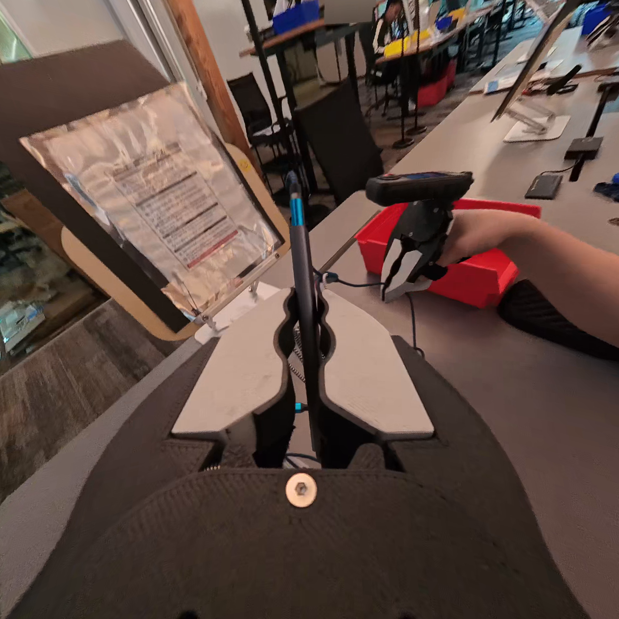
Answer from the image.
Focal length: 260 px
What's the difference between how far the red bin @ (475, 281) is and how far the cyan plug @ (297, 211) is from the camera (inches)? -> Roughly 13.1 in
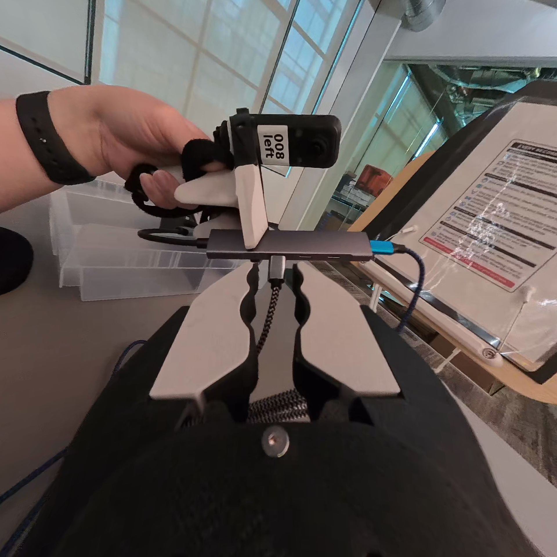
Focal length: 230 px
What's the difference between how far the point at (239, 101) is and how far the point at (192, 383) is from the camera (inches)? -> Roughly 98.8 in
